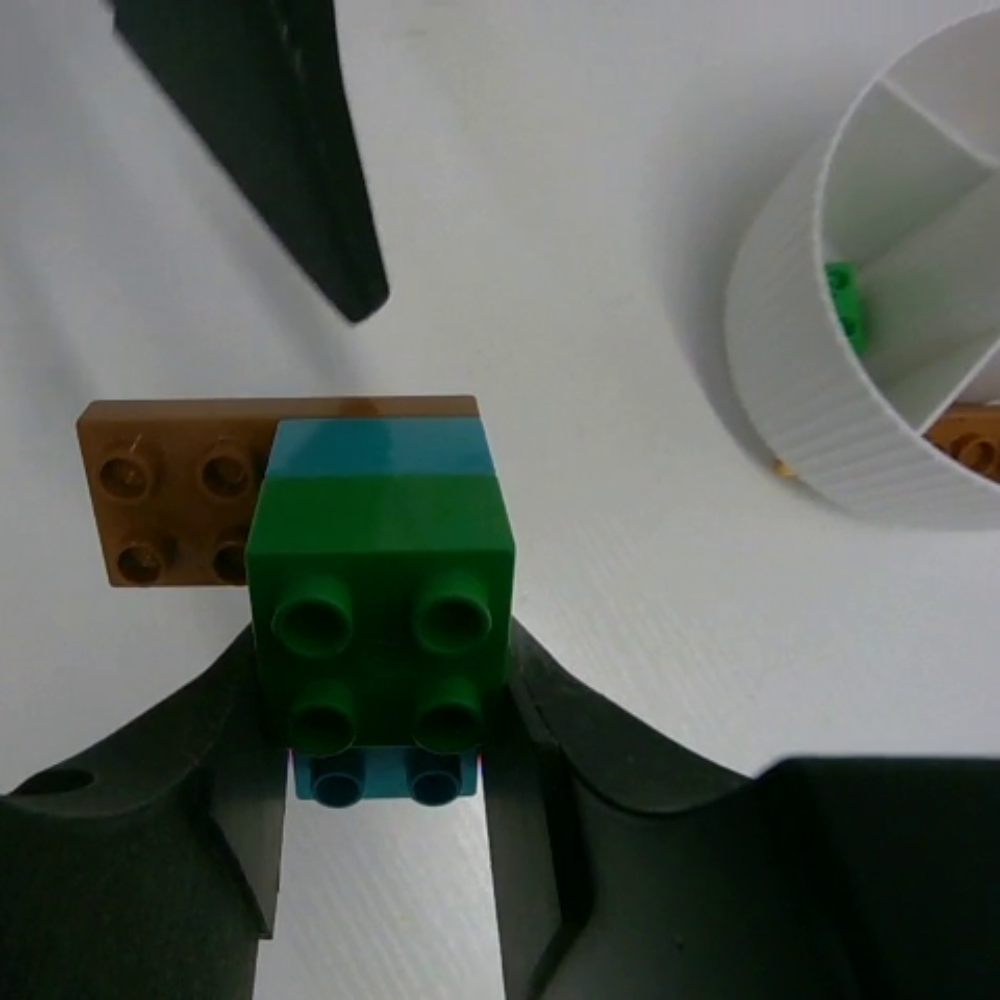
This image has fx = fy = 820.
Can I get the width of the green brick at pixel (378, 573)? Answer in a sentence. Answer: The green brick at pixel (378, 573) has a width of 0.031 m.
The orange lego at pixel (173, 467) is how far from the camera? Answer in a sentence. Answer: Along the camera's viewing axis, the orange lego at pixel (173, 467) is 0.130 m out.
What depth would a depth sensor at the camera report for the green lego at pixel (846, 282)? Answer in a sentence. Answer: In camera coordinates, the green lego at pixel (846, 282) has a depth of 0.268 m.
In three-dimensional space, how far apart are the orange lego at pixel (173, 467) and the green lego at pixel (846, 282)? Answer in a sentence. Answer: The distance from the orange lego at pixel (173, 467) to the green lego at pixel (846, 282) is 0.240 m.
